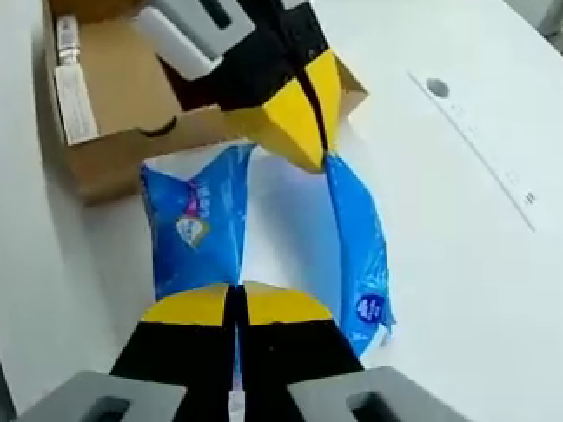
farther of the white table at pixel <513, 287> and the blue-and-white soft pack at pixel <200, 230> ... the white table
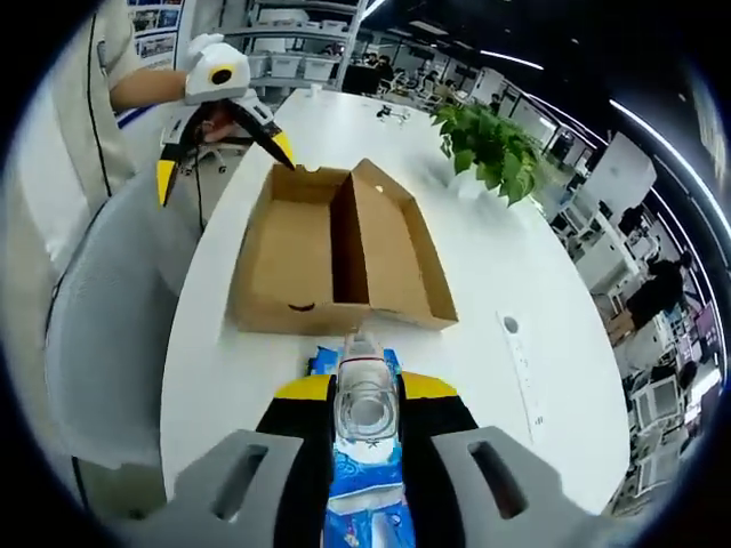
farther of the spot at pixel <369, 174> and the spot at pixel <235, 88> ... the spot at pixel <369, 174>
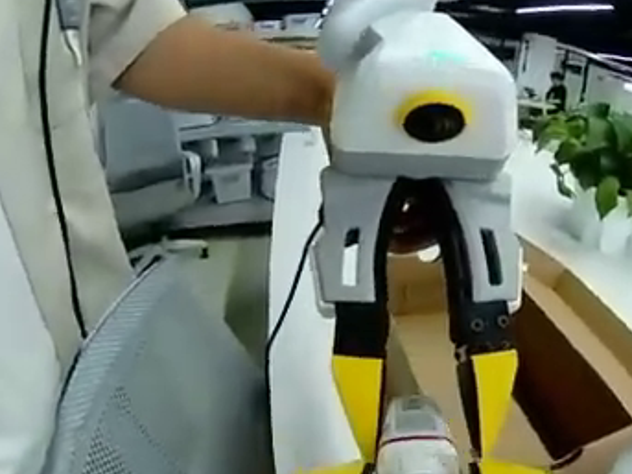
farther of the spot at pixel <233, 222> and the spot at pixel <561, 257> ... the spot at pixel <233, 222>
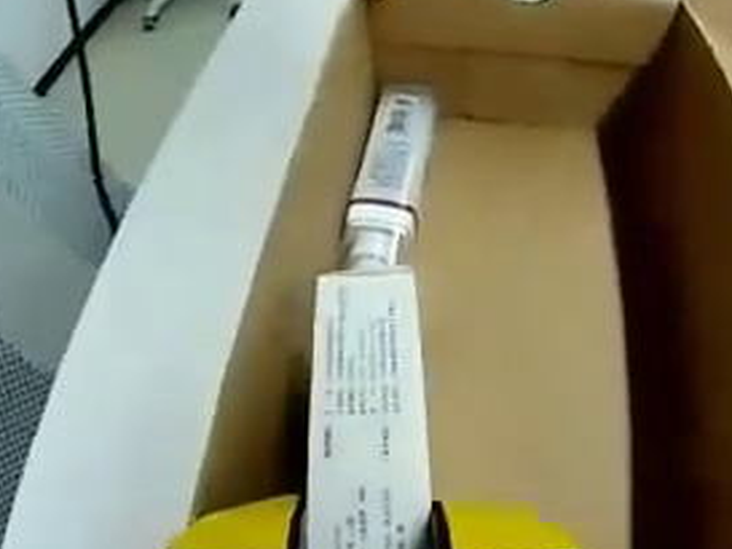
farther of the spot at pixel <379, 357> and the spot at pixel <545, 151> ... the spot at pixel <545, 151>
